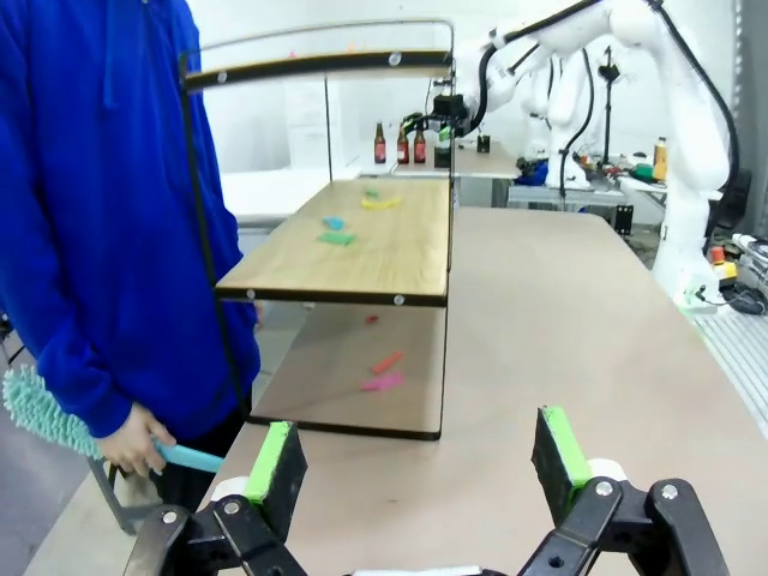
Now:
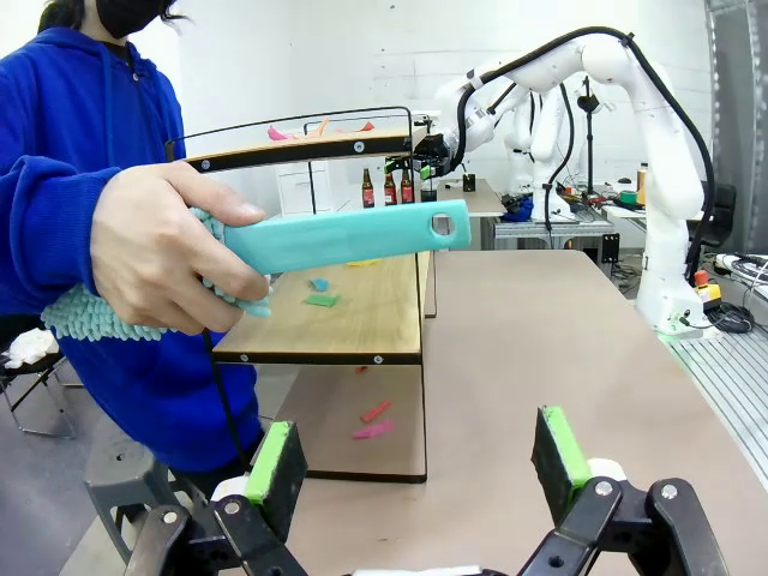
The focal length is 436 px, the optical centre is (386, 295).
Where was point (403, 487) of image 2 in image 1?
[415, 444]
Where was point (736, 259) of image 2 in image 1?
[752, 240]
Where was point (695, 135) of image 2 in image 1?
[722, 107]
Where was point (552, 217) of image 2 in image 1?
[567, 184]
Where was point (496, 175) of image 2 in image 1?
[511, 139]
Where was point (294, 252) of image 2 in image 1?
moved
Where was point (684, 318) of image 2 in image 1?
[700, 293]
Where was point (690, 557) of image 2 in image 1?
on the gripper
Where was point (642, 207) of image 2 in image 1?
[658, 181]
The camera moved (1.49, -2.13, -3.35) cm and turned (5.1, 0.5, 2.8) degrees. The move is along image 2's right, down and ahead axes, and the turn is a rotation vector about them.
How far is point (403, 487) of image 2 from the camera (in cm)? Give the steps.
Match in image 1: (415, 444)
Lens distortion: too large to triangulate
Depth by eye: about 42.5 cm
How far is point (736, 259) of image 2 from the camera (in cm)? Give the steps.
Match in image 1: (752, 240)
Lens distortion: too large to triangulate
Depth by eye: about 108.4 cm
